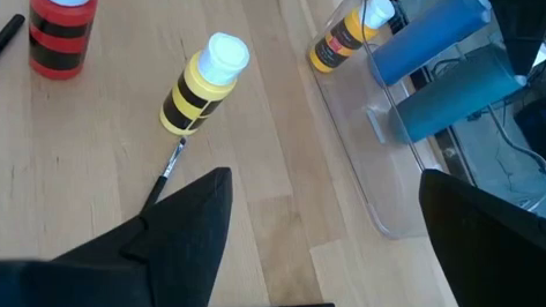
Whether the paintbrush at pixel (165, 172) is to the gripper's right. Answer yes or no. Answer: no
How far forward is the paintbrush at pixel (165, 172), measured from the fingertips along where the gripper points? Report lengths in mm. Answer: Estimated 146 millimeters.
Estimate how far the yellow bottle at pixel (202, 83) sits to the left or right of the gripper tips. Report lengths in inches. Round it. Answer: Roughly 3 inches to the left.
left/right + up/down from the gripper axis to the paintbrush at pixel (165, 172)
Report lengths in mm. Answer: Go 105 millimeters to the left and 76 millimeters down.
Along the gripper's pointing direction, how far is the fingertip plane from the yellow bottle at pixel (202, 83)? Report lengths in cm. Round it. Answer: Something like 14 centimeters.
